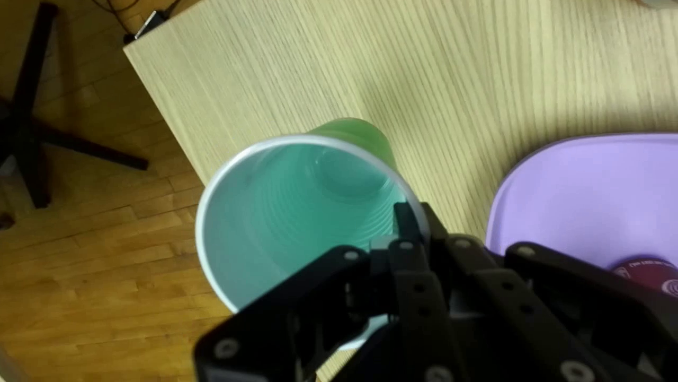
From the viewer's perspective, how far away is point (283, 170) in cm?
21.5

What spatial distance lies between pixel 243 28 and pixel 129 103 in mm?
1057

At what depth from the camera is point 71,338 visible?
177.5 centimetres

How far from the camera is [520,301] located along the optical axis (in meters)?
0.092

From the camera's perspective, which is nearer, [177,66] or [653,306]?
[653,306]

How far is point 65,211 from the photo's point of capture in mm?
1452

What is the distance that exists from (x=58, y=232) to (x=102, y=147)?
1.782ft

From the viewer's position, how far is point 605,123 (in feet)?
0.908

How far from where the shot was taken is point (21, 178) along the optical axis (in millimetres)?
1429

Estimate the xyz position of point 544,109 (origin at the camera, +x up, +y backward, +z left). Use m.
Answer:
(0.060, -0.282, -0.147)

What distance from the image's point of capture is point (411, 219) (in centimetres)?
14.9

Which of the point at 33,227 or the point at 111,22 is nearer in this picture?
the point at 111,22

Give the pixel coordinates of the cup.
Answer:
[296, 207]

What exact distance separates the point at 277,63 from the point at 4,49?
4.596 feet

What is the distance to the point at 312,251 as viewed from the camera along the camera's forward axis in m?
0.209

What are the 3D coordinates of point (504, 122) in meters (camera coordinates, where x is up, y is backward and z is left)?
(0.051, -0.292, -0.122)

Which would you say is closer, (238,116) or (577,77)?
(577,77)

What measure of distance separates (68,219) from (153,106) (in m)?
0.654
